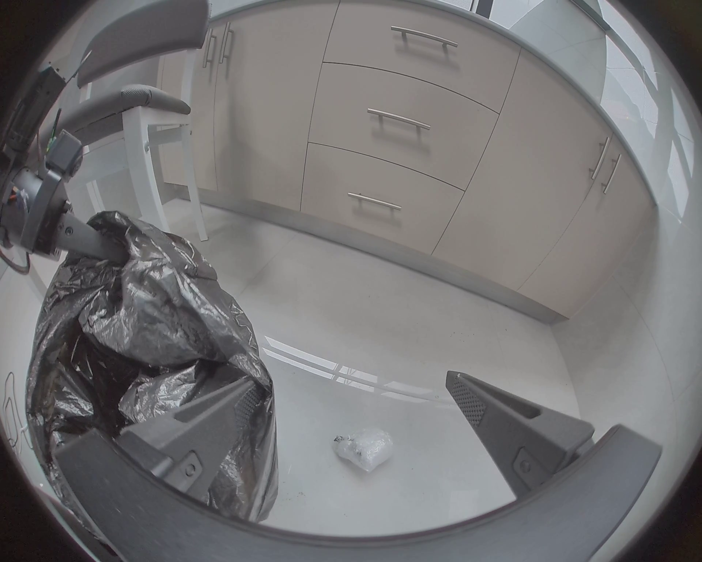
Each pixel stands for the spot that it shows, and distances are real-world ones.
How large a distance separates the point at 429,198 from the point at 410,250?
0.215 m

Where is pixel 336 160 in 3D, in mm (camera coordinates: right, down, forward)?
(-40, -334, 467)

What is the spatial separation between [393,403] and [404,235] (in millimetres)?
455

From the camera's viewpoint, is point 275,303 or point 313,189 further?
point 313,189

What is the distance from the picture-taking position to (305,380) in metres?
0.343

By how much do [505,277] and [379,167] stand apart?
54.7cm

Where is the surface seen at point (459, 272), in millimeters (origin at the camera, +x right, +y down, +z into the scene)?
(409, -33, 654)

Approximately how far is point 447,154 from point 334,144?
0.293m

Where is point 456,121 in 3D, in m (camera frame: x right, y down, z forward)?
(0.250, -0.378, 0.327)

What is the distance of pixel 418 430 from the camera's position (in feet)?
1.010

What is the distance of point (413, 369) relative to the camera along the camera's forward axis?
0.409m

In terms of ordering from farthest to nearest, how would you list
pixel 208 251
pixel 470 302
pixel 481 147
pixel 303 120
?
pixel 470 302
pixel 208 251
pixel 303 120
pixel 481 147

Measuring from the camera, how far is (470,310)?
0.607 metres

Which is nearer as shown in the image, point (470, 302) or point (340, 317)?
point (340, 317)

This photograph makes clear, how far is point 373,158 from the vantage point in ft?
1.452

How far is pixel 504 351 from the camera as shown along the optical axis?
499 mm

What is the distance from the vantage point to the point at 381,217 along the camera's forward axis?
21.48 inches

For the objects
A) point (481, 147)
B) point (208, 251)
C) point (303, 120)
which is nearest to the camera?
point (481, 147)

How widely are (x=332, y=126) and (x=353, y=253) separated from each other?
0.415m

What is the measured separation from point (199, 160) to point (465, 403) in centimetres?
95.0

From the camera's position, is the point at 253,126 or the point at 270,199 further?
the point at 270,199

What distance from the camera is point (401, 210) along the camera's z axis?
0.516 metres

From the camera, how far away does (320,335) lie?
425mm
